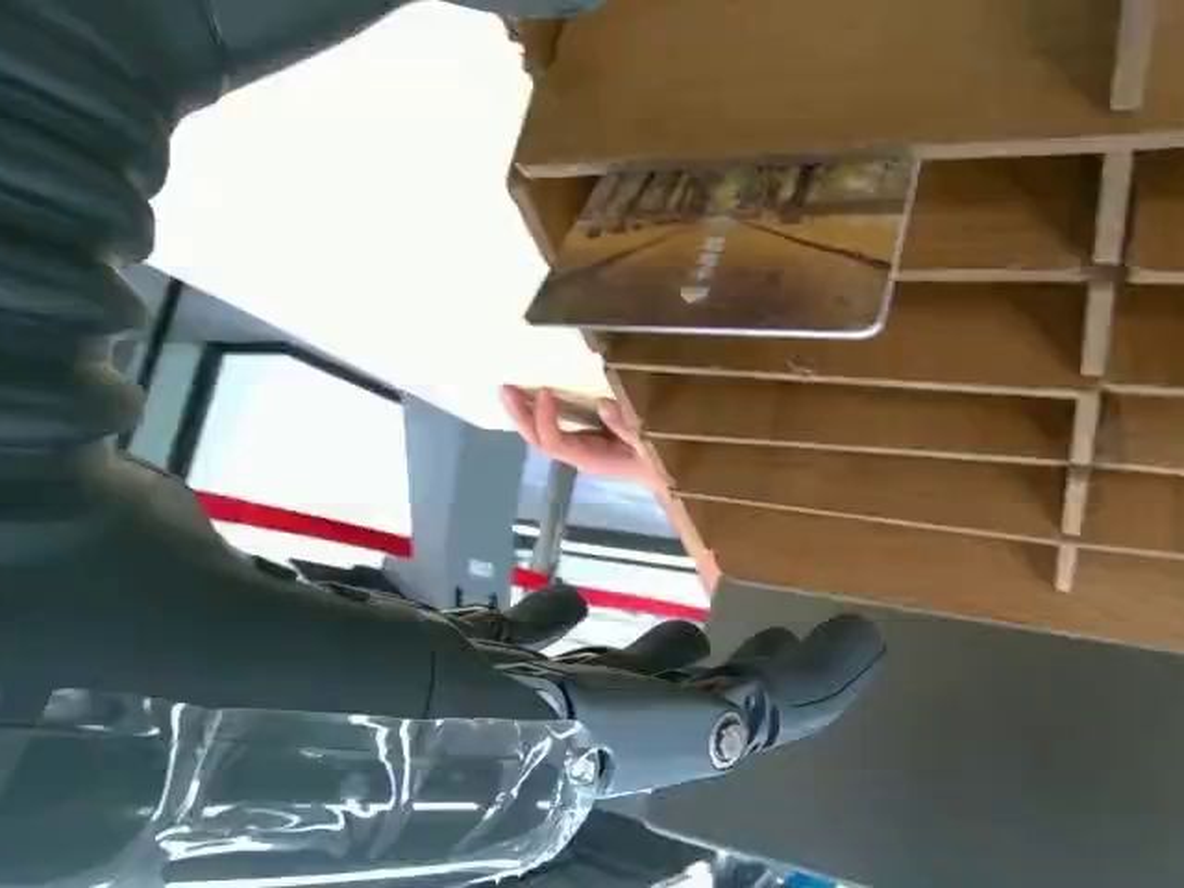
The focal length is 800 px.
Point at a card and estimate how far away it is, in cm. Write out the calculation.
Position in the image: (731, 250)
Opposite edges: (555, 246), (898, 246)
Apparent size = 898 - 555 = 343 px
Physical size ≈ 5.5 cm
Depth = focal length × physical size / apparent size = 800 × 5.5 / 343 = 12.8 cm
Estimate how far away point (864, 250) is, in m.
0.112
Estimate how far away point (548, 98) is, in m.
0.147
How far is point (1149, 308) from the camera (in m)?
0.145
